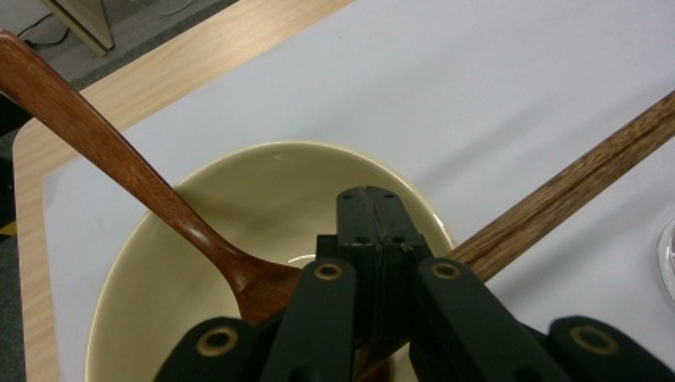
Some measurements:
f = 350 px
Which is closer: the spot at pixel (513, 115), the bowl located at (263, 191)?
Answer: bowl located at (263, 191)
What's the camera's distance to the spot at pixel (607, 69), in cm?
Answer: 18.5
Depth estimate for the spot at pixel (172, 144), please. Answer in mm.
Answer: 228
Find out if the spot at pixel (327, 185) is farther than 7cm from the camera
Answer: Yes
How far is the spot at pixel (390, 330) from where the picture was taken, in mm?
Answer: 81
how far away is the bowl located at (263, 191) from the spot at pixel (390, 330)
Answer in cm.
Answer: 8.0
